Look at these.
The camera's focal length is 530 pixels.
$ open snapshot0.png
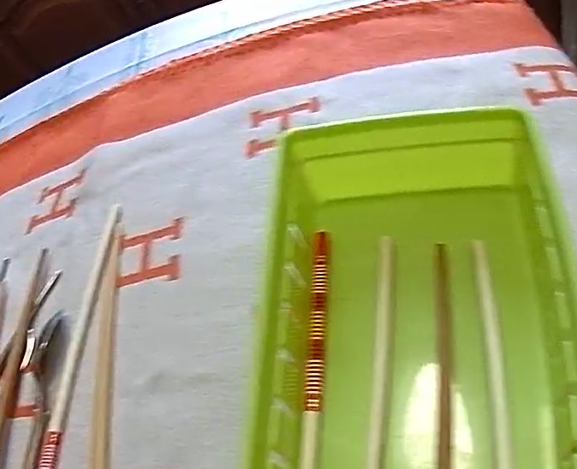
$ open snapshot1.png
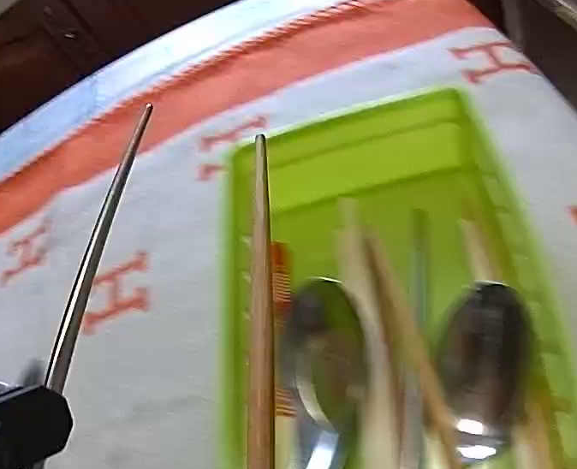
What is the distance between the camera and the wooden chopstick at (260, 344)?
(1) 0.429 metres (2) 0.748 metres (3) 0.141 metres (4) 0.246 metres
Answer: 3
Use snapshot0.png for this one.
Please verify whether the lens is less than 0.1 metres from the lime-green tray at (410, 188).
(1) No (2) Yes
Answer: 1
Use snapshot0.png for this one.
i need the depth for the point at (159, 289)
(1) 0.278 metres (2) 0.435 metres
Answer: 1
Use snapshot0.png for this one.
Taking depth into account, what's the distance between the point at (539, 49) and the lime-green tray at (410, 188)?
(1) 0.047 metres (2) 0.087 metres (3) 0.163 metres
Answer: 3
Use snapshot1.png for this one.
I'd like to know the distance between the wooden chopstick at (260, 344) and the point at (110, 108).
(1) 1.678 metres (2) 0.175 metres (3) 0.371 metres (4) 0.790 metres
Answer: 3
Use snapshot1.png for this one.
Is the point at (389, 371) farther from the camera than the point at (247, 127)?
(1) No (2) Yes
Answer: 1
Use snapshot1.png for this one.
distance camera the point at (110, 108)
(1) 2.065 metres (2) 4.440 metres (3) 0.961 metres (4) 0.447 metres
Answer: 4
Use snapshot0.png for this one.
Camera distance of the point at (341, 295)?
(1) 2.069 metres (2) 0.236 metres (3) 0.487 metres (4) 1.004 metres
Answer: 2
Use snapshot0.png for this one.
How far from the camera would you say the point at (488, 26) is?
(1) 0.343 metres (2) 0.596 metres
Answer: 1
